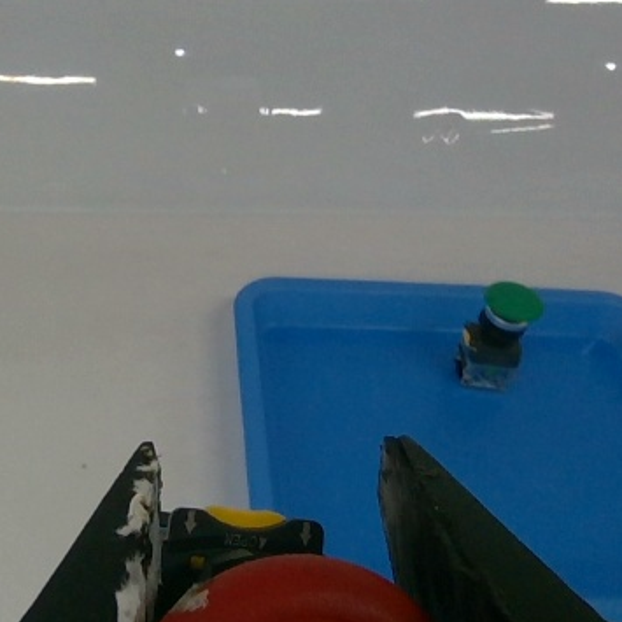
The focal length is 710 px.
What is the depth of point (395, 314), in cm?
54.8
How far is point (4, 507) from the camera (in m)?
0.42
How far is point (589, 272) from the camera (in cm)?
64.2
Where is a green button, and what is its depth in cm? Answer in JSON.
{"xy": [514, 300], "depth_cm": 47.6}
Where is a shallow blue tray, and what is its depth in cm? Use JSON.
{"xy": [610, 458], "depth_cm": 47.8}
